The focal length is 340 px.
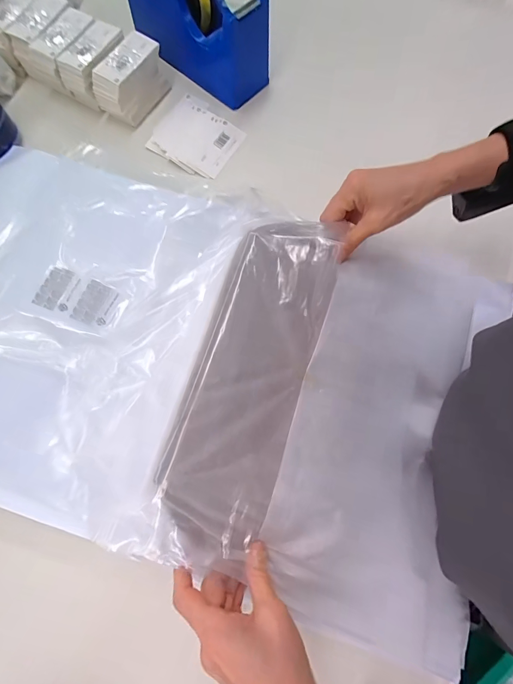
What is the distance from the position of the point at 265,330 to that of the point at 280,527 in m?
0.17

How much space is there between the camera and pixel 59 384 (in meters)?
0.35

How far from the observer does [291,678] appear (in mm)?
225

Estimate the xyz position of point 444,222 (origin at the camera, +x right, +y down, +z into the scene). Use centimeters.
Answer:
(21.1, -13.4, 38.4)

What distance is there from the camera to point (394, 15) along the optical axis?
0.53 meters

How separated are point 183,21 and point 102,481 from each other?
54.2cm

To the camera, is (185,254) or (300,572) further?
(185,254)

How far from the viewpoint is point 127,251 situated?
0.40 meters

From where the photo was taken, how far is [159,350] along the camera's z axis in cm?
33.4

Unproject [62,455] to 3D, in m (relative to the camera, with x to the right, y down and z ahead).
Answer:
(-0.186, 0.108, 0.330)

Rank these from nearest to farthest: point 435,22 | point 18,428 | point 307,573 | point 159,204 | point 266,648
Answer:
point 266,648 < point 307,573 < point 18,428 < point 159,204 < point 435,22

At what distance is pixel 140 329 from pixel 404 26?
2.020ft

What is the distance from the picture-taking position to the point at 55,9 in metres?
0.44

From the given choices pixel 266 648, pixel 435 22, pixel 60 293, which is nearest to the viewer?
pixel 266 648

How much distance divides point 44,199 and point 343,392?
40.8 cm

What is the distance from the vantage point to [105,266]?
0.39 metres

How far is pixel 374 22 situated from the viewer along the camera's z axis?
0.54 metres

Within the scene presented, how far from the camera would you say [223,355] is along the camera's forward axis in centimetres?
29.6

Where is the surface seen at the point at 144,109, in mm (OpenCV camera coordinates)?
(-146, -304, 448)

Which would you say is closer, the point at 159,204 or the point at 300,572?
the point at 300,572

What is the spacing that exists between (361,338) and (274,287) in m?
0.09

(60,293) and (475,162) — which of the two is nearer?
(475,162)

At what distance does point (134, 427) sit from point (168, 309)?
0.12 metres
